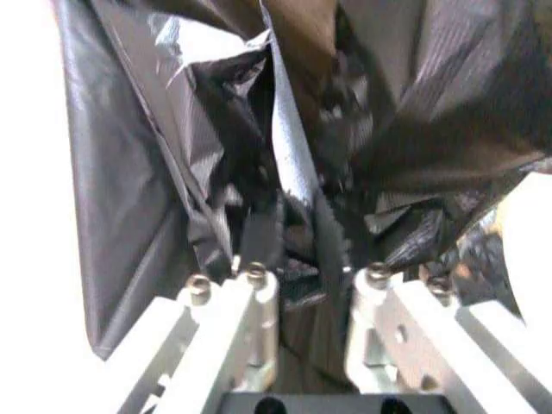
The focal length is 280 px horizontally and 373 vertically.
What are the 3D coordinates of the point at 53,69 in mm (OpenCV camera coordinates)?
(-138, -65, 170)

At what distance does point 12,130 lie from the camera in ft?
0.494

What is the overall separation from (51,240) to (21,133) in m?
0.048

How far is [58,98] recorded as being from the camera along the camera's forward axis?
168mm

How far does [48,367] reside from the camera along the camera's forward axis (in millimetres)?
143

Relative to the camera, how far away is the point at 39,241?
0.150 meters

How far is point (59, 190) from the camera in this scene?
0.159m

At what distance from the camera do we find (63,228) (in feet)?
0.514

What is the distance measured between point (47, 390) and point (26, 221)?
6.7 centimetres

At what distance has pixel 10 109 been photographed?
15.2 centimetres

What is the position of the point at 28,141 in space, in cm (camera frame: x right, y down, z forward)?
(-14.0, -2.9, 15.5)

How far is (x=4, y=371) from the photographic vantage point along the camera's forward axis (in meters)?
0.132

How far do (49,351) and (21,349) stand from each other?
0.011m

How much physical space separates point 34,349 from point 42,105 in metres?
0.103

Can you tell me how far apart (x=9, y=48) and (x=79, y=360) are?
13.9 cm

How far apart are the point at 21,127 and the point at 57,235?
0.162ft

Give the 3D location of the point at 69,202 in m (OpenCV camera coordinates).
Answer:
(-0.120, -0.003, 0.160)

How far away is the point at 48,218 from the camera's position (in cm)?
15.4
